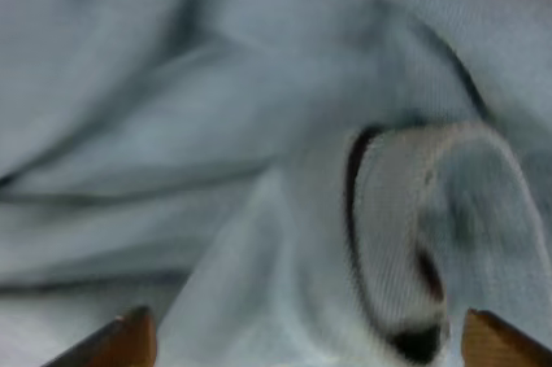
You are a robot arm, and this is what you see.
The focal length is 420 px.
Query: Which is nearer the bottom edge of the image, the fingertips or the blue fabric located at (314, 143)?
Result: the fingertips
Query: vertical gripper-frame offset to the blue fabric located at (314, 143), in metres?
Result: 0.019 up
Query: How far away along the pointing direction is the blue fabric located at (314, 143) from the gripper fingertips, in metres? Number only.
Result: 0.067
